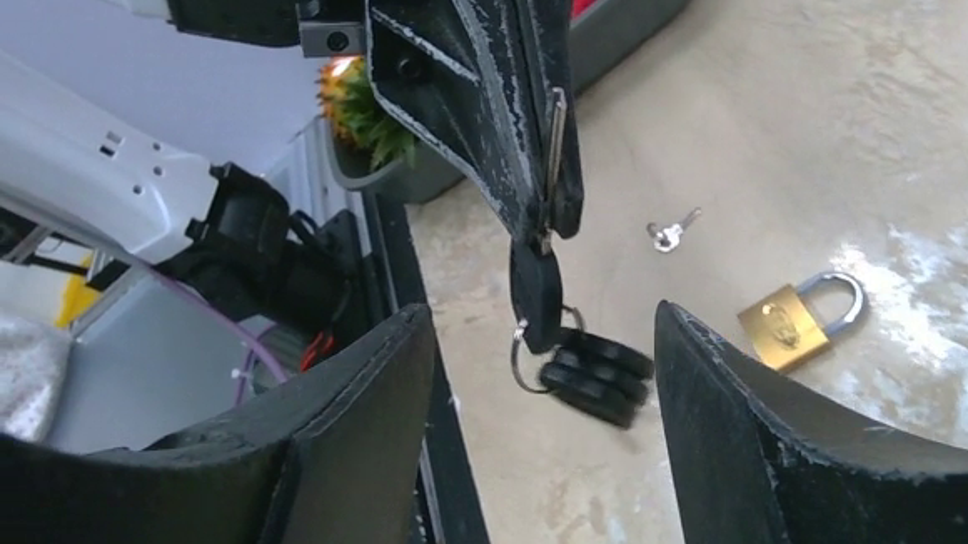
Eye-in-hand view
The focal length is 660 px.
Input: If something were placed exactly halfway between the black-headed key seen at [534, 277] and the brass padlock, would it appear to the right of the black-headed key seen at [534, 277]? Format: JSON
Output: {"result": "yes"}
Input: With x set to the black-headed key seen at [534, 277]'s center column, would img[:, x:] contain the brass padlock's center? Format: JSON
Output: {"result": "yes"}
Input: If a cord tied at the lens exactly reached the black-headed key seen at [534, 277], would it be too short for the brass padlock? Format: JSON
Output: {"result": "yes"}
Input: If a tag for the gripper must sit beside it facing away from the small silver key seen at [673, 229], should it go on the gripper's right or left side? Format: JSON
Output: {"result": "left"}
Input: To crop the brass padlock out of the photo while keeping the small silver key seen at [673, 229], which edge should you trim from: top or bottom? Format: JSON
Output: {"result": "bottom"}
